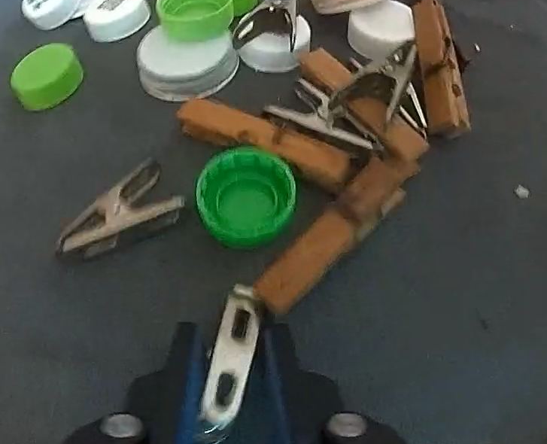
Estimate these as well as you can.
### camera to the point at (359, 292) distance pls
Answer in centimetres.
about 13.5 centimetres

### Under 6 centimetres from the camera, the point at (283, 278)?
no

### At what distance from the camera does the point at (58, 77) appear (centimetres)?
about 16.4 centimetres

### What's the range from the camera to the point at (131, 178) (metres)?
about 0.151 metres

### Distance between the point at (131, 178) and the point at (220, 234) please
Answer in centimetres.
about 4.0 centimetres

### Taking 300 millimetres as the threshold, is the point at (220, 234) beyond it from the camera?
no

